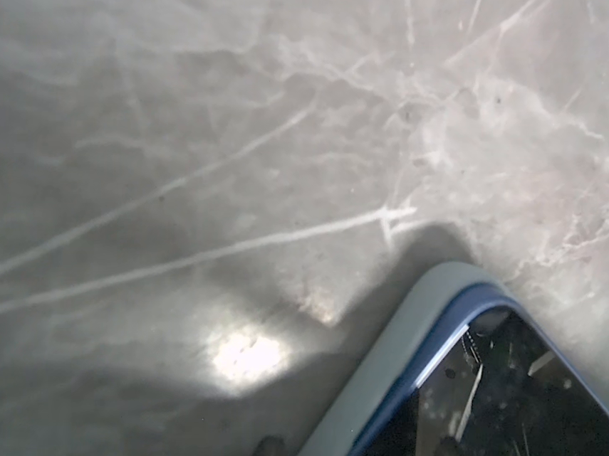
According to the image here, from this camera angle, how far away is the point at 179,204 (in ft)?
0.27

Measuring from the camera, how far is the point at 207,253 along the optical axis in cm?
8.6

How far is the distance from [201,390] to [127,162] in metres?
0.04

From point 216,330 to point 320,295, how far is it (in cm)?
2.1

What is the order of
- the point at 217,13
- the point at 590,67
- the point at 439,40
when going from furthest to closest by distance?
1. the point at 590,67
2. the point at 439,40
3. the point at 217,13

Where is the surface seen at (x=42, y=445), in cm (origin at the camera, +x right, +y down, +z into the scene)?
(-4.0, 3.2, 8.3)

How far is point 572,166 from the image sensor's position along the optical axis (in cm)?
12.8

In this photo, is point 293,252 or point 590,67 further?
point 590,67

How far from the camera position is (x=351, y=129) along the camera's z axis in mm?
93

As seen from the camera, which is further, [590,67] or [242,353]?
[590,67]

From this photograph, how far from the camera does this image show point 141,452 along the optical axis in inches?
3.56

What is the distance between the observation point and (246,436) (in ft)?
0.33

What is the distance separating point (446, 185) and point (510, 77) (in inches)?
1.19

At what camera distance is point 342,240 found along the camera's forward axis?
9.9cm

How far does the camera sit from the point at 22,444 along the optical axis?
0.266 ft

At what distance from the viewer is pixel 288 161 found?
8.9cm

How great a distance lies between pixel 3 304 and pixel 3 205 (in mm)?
14

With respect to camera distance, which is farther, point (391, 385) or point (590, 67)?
point (590, 67)

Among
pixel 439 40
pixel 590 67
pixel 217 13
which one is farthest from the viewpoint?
pixel 590 67

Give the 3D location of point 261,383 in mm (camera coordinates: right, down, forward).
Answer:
(-8, 28, 98)

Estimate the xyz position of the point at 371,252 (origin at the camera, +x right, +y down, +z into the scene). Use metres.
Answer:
(0.015, 0.005, 0.103)

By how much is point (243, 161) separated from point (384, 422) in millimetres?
54

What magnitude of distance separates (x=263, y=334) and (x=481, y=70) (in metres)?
0.07
